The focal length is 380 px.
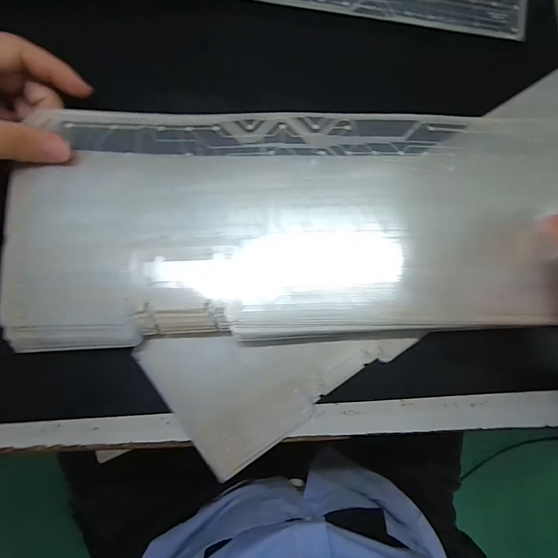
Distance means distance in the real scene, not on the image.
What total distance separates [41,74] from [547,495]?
145.7cm

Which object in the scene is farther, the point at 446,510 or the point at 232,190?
the point at 446,510

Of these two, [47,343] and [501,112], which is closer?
[47,343]

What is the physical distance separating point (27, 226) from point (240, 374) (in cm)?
16.9

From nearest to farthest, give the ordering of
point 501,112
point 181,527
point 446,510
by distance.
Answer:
point 501,112 → point 181,527 → point 446,510

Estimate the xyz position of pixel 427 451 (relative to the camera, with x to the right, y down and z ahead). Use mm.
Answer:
(214, 245, 506)

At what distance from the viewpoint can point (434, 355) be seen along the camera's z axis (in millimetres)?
279

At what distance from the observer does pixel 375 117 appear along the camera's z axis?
0.903 feet

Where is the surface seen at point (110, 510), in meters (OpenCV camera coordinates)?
(-0.184, 0.263, 0.451)

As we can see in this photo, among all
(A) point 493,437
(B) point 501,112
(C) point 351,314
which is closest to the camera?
(C) point 351,314

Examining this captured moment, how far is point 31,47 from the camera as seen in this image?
0.880 feet

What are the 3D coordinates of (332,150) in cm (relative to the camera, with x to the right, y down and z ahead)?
(4.0, -8.9, 27.0)

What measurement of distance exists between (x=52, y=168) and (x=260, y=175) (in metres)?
0.135

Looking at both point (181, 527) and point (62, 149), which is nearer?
point (62, 149)

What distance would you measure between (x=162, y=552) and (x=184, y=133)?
1.372 ft

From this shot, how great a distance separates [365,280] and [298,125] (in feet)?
0.391

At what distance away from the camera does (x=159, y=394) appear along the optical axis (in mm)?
277

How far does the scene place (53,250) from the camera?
267 millimetres

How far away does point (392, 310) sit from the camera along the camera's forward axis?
0.831 ft

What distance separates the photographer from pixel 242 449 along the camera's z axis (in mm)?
263

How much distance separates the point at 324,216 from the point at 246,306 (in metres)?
0.080

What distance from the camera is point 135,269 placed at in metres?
0.263

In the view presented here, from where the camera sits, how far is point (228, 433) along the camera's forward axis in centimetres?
26.6
